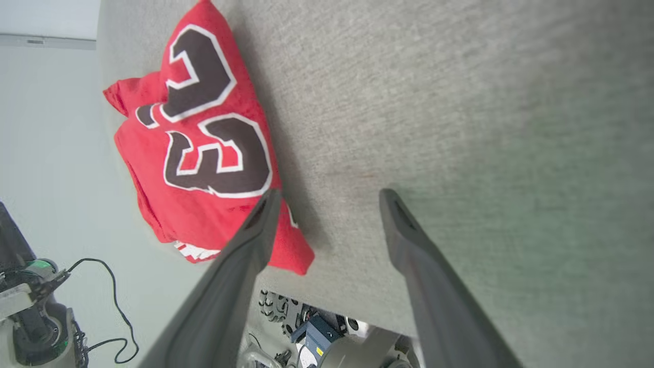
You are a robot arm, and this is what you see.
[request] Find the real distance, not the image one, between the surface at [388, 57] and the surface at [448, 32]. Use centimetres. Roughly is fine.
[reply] 2 cm
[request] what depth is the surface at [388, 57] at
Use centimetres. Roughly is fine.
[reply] 9 cm
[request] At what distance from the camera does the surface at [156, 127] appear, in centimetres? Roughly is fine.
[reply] 15 cm
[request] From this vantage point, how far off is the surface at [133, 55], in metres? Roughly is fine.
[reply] 0.26 m
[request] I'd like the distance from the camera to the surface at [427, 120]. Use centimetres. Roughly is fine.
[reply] 9 cm
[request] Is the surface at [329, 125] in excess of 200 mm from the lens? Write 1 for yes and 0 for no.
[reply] 0
